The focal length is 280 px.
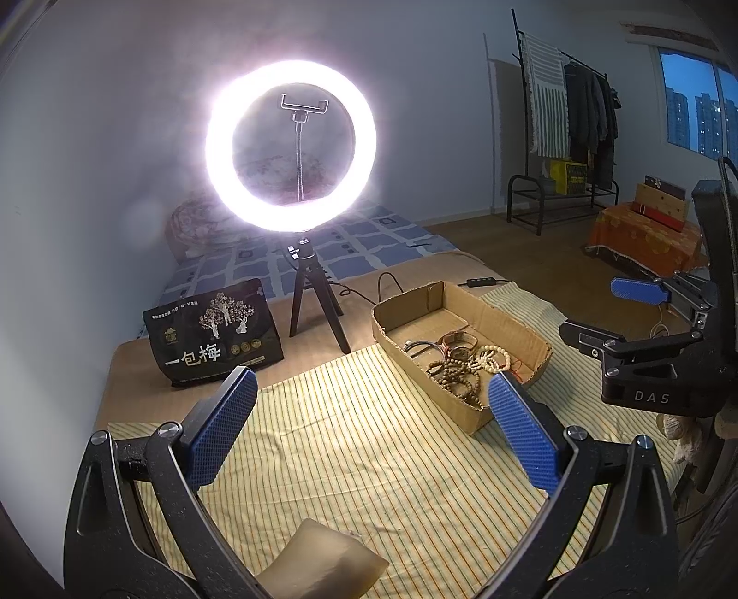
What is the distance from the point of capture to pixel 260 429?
34.8cm

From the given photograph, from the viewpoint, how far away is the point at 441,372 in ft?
1.345

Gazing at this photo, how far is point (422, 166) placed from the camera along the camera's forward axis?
70.03 inches

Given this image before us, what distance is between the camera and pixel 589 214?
2048 mm

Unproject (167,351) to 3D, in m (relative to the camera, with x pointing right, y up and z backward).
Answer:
(-0.348, -0.104, -0.391)

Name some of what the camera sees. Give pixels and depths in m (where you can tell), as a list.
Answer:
- open cardboard box (517,330): 0.399 m
- beige pouch (323,562)

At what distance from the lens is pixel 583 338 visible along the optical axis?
0.141 m

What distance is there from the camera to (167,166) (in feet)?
3.379

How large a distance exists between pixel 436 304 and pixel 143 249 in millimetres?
956

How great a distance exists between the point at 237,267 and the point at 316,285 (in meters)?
0.565

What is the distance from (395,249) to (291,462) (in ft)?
2.274

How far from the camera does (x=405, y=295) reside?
50.2 cm

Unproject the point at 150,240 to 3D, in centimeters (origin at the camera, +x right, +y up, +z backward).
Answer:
(-81.4, 18.8, -81.4)

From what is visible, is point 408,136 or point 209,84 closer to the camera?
point 209,84

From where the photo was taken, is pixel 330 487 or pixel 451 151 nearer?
pixel 330 487

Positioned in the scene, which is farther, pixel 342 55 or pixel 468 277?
pixel 342 55

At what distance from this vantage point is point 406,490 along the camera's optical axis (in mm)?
261

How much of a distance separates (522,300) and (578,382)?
232 mm
